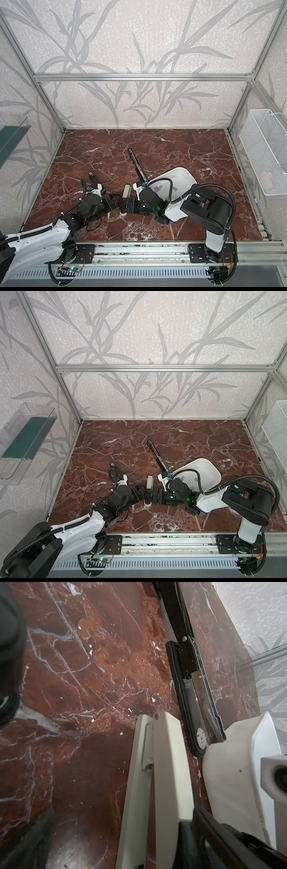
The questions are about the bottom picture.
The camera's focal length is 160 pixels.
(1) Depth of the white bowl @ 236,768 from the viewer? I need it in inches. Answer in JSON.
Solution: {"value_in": 8.3}
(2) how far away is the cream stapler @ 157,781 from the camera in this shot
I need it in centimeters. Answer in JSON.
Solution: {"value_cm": 11.8}
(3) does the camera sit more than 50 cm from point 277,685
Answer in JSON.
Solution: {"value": true}
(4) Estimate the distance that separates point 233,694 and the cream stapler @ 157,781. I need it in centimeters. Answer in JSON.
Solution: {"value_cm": 41.1}
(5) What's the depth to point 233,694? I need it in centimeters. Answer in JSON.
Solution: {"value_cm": 44.8}
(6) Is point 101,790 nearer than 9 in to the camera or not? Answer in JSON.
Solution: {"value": true}
